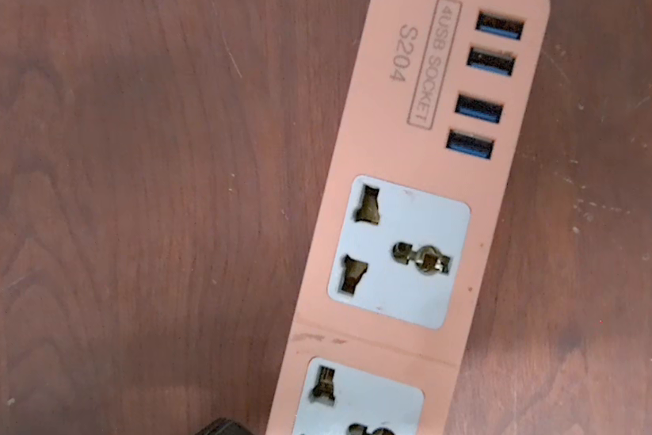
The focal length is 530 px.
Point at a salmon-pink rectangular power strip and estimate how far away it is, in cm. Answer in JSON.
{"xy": [454, 28], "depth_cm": 17.2}
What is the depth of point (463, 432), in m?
0.18
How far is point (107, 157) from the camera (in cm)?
19.3
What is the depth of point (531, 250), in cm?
18.2
